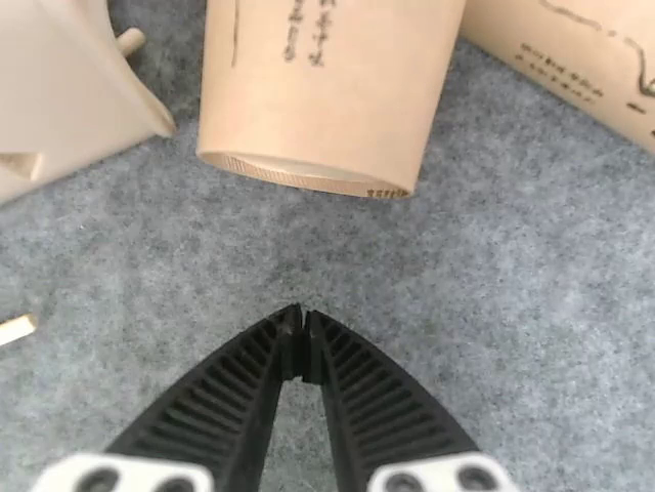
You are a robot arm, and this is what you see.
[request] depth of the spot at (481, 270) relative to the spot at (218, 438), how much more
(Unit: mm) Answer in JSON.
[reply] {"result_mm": 56}
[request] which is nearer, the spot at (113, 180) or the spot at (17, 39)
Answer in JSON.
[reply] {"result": "spot at (17, 39)"}
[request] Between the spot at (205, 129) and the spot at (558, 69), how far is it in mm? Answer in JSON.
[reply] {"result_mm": 87}
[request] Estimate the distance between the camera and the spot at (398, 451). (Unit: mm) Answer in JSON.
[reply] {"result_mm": 80}
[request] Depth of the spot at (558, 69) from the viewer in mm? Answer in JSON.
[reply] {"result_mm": 115}
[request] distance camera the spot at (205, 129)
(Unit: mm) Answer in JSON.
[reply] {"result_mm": 99}
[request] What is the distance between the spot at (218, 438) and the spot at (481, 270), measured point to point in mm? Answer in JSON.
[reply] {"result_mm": 90}
